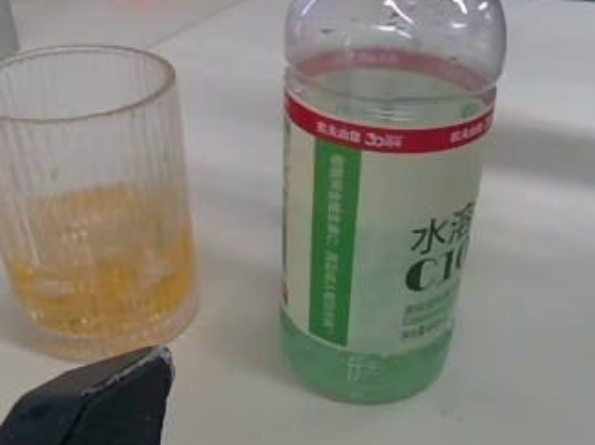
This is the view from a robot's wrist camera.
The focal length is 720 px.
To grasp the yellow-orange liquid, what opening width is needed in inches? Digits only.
2.5
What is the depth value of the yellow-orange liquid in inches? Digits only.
9.4
